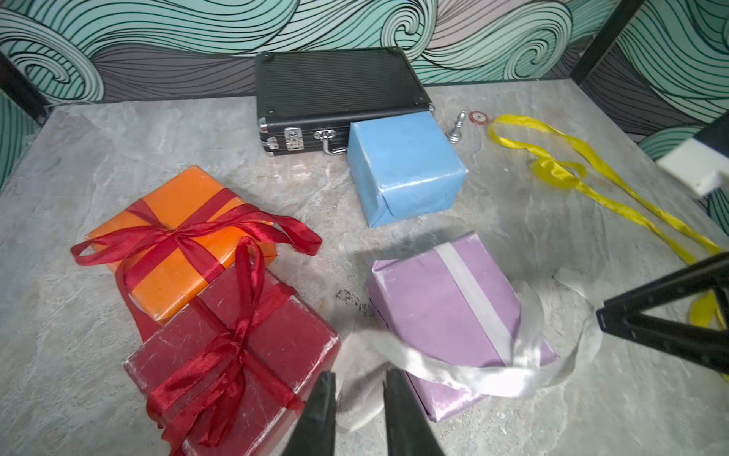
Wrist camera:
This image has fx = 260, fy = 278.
Measured from the gripper's fingertips, the closer of the red box seen at (294, 342) and the blue box seen at (408, 170) is the red box.
Horizontal side of the orange box seen at (173, 284) where the fingertips appear: right
In image terms, the vertical direction the orange box seen at (173, 284) must move to reach the blue box seen at (408, 170) is up.
